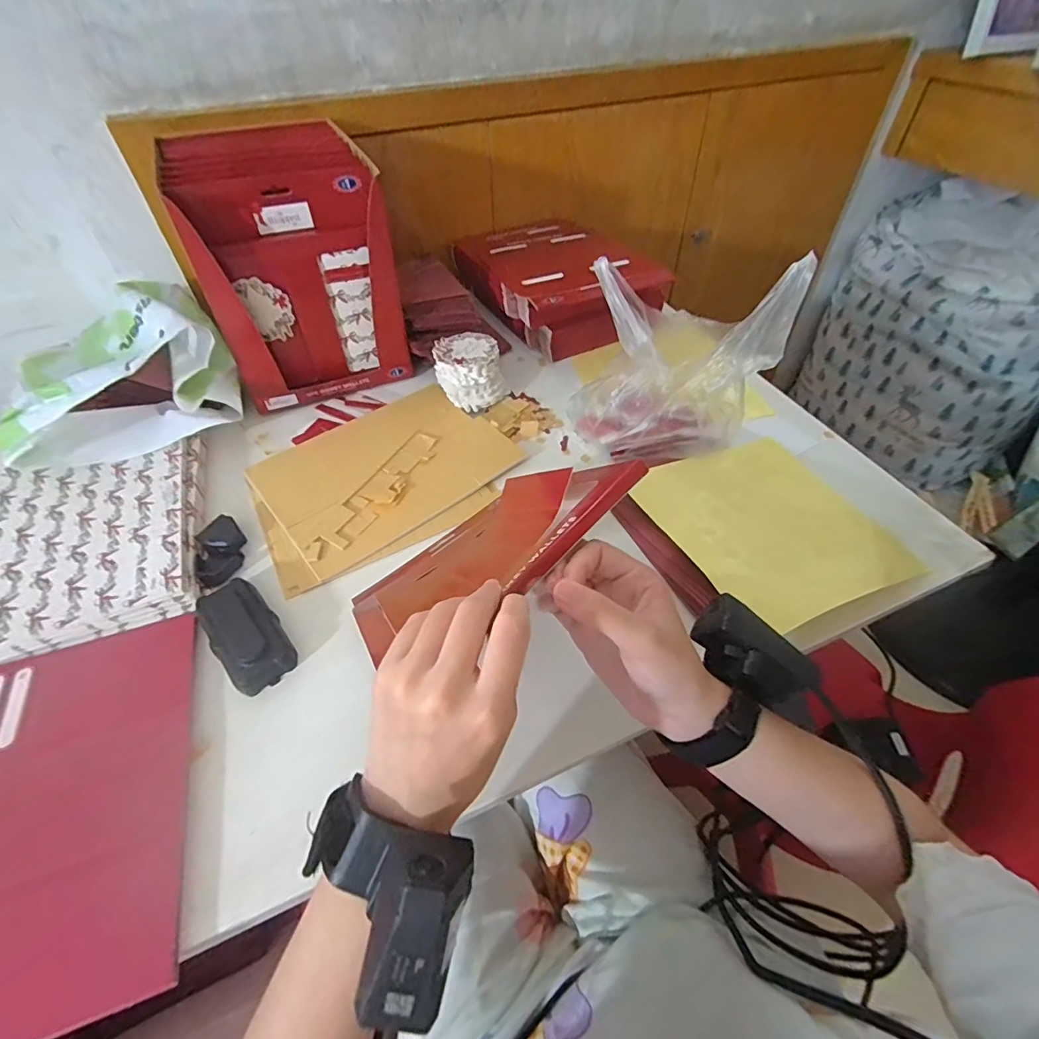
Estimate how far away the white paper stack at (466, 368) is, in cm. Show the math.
Edges: (461, 334), (479, 413)
Real size ≈ 10.3 cm
Size in the image = sqrt((479 - 461)^2 + (413 - 334)^2) = 81 px
Focal length ≈ 500 px
Distance = focal length * real size / size in the image = 500 * 10.3 / 81 = 63.6 cm
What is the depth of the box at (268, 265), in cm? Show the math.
Edges: (259, 127), (319, 402)
Real size ≈ 33.3 cm
Size in the image = sqrt((319 - 259)^2 + (402 - 127)^2) = 281 px
Distance = focal length * real size / size in the image = 500 * 33.3 / 281 = 59.3 cm
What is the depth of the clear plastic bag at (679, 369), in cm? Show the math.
Edges: (593, 266), (817, 266)
Real size ≈ 23.6 cm
Size in the image = 817 - 593 = 224 px
Distance = focal length * real size / size in the image = 500 * 23.6 / 224 = 52.7 cm
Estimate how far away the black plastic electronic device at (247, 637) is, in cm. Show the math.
Edges: (218, 587), (274, 685)
Real size ≈ 9.8 cm
Size in the image = sqrt((274 - 218)^2 + (685 - 587)^2) = 113 px
Distance = focal length * real size / size in the image = 500 * 9.8 / 113 = 43.4 cm
